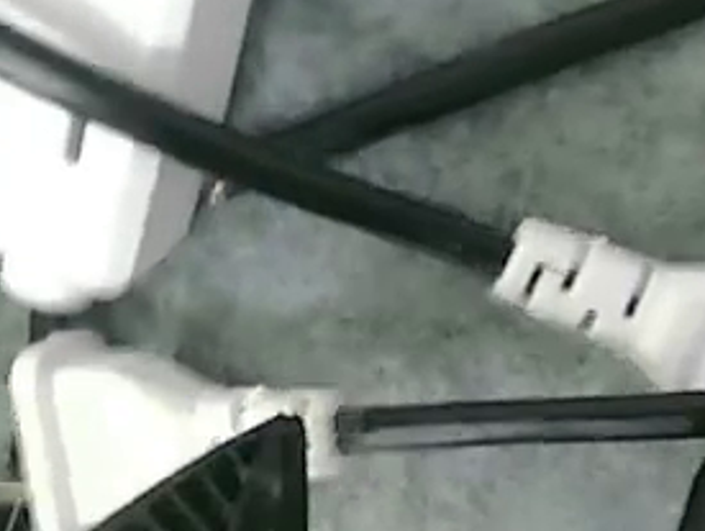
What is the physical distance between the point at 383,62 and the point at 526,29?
0.060 feet

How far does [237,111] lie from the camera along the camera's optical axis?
5.89 inches

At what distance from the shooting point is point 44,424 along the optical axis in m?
0.156

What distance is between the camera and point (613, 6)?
0.130 meters

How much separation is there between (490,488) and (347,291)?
0.032 metres

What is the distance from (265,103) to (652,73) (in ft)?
0.157

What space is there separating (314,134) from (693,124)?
44 mm

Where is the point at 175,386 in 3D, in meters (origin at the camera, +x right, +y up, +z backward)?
(-0.023, -0.016, -0.154)

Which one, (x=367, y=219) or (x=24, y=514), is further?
(x=24, y=514)

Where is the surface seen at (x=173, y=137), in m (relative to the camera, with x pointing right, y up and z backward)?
(-0.019, 0.014, -0.123)

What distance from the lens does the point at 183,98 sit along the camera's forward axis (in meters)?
0.131

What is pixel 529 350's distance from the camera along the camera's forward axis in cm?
14.6

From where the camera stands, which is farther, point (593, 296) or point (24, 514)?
point (24, 514)

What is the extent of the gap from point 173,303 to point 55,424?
0.073ft

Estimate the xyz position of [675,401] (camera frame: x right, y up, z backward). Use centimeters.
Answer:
(3.5, -1.5, -12.7)

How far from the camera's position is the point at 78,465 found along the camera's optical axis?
15.8 cm

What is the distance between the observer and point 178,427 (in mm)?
151

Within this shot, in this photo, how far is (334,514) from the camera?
0.159 meters

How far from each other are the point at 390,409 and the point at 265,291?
25 millimetres

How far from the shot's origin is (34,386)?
0.506 feet
